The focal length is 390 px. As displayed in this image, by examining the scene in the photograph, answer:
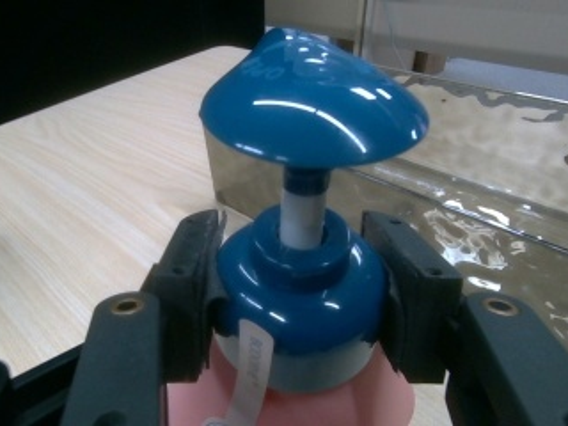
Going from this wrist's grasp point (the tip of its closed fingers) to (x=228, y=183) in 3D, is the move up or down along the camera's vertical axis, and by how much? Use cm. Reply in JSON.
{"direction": "up", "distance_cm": 3.1}

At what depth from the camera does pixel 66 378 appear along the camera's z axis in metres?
0.062

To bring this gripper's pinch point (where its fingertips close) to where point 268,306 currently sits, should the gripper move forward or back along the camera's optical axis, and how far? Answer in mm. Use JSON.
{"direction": "back", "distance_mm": 38}

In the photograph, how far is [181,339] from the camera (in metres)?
0.072

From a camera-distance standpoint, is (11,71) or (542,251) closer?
(542,251)

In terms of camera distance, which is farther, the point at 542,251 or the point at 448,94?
the point at 448,94

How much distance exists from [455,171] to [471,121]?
4.4 centimetres

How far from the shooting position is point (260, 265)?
3.02 inches

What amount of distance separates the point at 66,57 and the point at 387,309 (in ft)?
3.677

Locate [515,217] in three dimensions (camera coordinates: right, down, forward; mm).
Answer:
(172, 3, 301)

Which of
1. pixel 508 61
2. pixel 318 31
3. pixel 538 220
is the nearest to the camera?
pixel 538 220

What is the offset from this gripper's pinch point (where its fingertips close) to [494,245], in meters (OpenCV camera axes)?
(0.092, 0.006, 0.064)

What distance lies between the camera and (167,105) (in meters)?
0.465

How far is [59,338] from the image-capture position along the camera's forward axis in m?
0.215

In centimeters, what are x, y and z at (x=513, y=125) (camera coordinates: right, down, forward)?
(16.7, -6.4, 29.4)

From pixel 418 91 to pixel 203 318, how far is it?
11.96 inches

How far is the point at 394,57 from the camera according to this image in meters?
1.626

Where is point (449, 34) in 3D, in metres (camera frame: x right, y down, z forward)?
(0.606, -0.655, 1.462)

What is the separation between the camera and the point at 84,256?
266 mm

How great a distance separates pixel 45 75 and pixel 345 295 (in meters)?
1.080

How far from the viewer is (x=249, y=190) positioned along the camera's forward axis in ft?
0.907

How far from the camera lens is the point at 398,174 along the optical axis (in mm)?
341

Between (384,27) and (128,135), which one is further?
(384,27)

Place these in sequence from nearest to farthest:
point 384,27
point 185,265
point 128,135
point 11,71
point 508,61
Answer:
point 185,265 < point 128,135 < point 11,71 < point 508,61 < point 384,27

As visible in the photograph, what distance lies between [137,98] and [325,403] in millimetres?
485

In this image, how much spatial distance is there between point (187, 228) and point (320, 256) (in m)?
0.034

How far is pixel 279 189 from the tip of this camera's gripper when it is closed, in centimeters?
14.2
